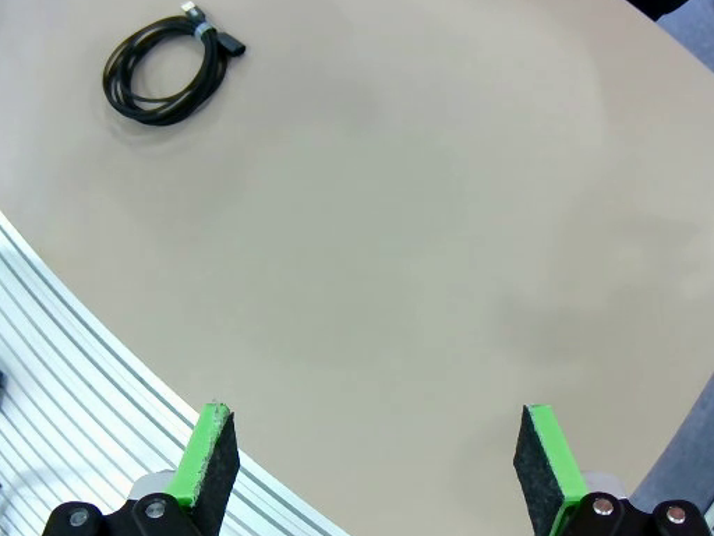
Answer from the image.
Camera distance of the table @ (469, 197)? around 430 millimeters
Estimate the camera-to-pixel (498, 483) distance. around 403 millimeters
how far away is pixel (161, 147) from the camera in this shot around 457 millimeters
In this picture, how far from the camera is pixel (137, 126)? around 462 millimeters
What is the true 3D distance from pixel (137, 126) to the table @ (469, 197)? around 328 millimeters
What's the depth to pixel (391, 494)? around 409 millimeters
